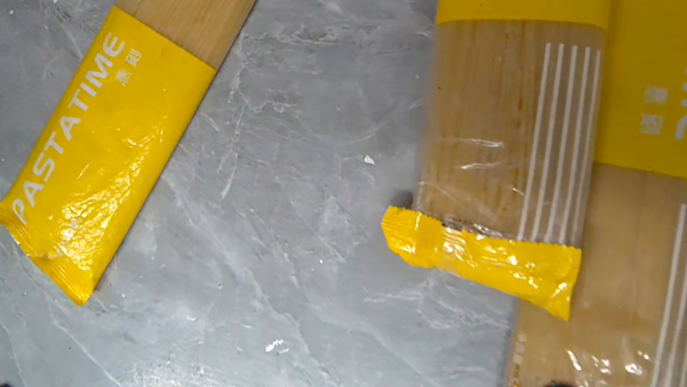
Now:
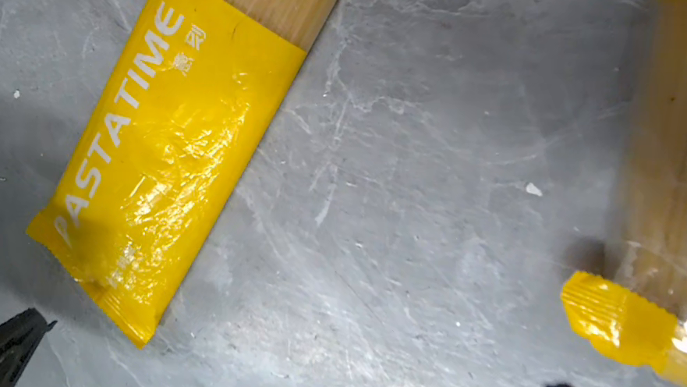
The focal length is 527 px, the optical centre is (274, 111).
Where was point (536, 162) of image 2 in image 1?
[371, 141]
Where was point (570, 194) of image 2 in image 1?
[392, 161]
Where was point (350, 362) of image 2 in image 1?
[245, 300]
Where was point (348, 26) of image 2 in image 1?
[246, 52]
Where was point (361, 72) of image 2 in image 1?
[254, 84]
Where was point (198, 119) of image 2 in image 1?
[133, 118]
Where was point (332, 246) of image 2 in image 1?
[233, 213]
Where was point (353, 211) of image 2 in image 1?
[248, 185]
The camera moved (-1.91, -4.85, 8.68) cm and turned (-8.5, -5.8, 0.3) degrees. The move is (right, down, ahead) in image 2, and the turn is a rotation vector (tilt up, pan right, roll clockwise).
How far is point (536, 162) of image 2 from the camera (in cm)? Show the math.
Same point in image 1: (371, 141)
Lens distortion: small
With the camera's turn undone = (371, 141) rotated by (8.5, 5.8, -0.3) degrees = (428, 62)
Disparity in x = 428 - 536 = -108 px
Pixels from centre = 428 - 274 = 154 px
Depth = (focal length · move right - pixels from centre · move ahead) / disparity = (527 · (-1.91) - 154 · 8.68) / (-108) = (-1006.57 - 1336.72) / (-108) = -2343.29 / (-108) = 21.7 cm
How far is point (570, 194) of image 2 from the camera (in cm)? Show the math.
Same point in image 1: (392, 161)
Lens distortion: small
With the camera's turn undone = (392, 161) rotated by (8.5, 5.8, -0.3) degrees = (449, 82)
Disparity in x = 449 - 570 = -121 px
Pixels from centre = 449 - 274 = 175 px
Depth = (focal length · move right - pixels from centre · move ahead) / disparity = (527 · (-1.91) - 175 · 8.68) / (-121) = (-1006.57 - 1519) / (-121) = -2525.57 / (-121) = 20.9 cm
